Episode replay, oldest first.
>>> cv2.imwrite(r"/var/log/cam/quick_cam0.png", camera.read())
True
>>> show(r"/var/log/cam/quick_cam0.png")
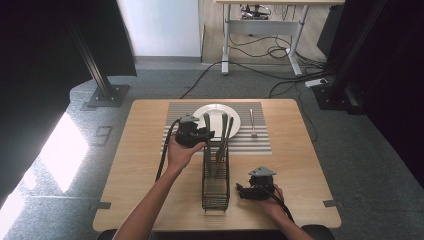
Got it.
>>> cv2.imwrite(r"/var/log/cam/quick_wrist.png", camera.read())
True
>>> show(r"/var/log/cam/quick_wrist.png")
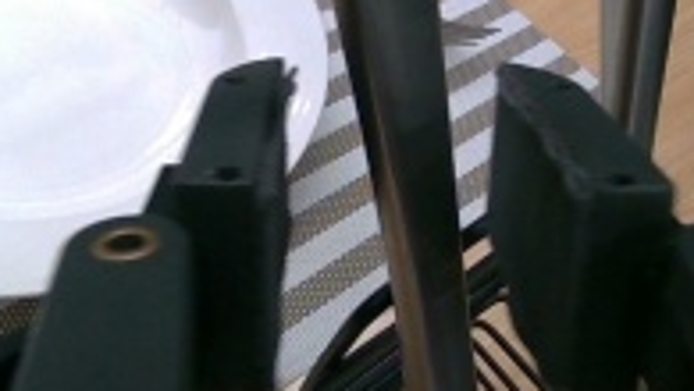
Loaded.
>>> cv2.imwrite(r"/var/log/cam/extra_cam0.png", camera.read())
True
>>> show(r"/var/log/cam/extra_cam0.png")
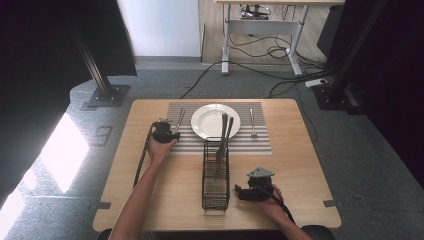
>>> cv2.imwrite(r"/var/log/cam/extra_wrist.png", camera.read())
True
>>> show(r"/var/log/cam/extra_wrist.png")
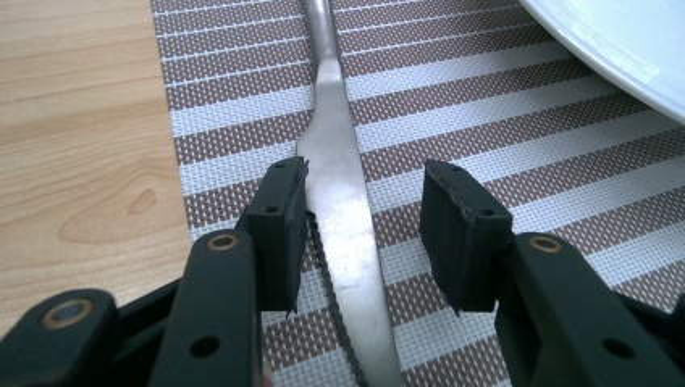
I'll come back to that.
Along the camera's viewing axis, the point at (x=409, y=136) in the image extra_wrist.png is 12.8 cm out.
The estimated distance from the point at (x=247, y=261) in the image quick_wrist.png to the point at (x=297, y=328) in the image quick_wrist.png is 18.5 cm.
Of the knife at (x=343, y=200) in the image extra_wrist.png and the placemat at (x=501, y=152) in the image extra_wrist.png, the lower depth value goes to the knife.
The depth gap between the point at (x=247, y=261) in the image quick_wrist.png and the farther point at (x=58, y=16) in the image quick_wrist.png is 22.3 cm.
